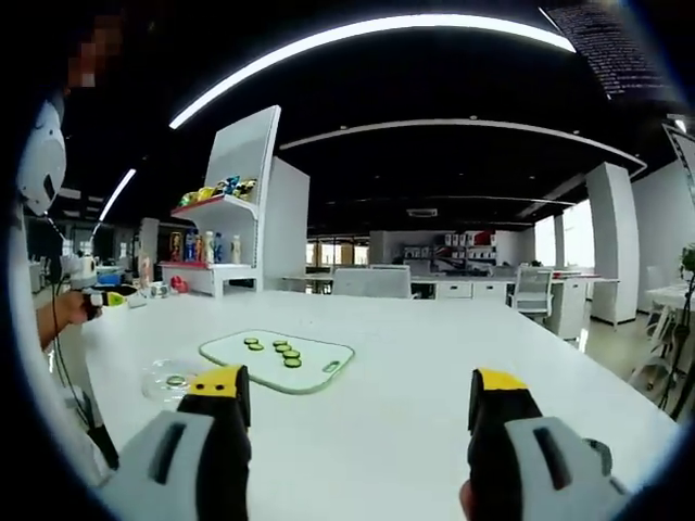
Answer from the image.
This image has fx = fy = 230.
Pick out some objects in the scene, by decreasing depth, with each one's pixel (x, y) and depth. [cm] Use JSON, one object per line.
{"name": "white drawer cabinet", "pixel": [443, 290], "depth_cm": 233.2}
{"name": "white drawer cabinet", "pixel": [481, 290], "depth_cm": 219.9}
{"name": "white office chair", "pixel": [531, 296], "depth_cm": 198.6}
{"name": "white office chair", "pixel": [369, 282], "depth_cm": 127.4}
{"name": "white display shelf", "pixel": [222, 207], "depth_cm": 113.9}
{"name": "white display shelf", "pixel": [211, 279], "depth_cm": 97.3}
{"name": "white cutting board", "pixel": [323, 361], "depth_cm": 37.4}

